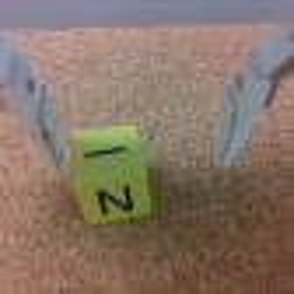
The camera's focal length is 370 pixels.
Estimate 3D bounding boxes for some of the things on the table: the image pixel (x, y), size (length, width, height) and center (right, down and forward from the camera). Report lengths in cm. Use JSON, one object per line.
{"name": "yellow cube", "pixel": [110, 169], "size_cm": [3.5, 3.3, 3.7], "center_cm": [-1.8, 1.6, 19.0]}

